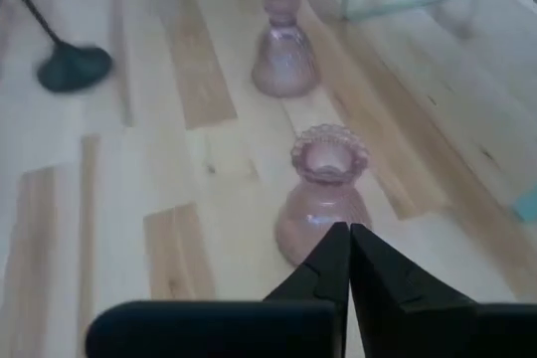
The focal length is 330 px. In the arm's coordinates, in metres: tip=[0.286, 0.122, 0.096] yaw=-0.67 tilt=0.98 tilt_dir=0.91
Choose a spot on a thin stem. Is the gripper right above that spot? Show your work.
Thin stem: at (41, 19)
Spot straight below the gripper: (337, 317)
Offset right in the image ≈ -0.253 m
Offset up in the image ≈ 0.229 m
Image right, in the arm's axes = (cos(yaw), sin(yaw)) = (cos(-0.67), sin(-0.67)) = (0.784, -0.621)
Image up, in the arm's axes = (-sin(yaw), cos(yaw)) = (0.621, 0.784)
Move = offset right × image right + offset up × image up = -0.253 × (0.784, -0.621) + 0.229 × (0.621, 0.784) = (-0.056, 0.337) m
Target = tip + move = (0.286, 0.122) + (-0.056, 0.337) = (0.230, 0.459) m
Length of the move = √((-0.056)² + 0.337²) = 0.342 m
Lined up (within 0.02 m)? 0.342 ≥ 0.02, so no
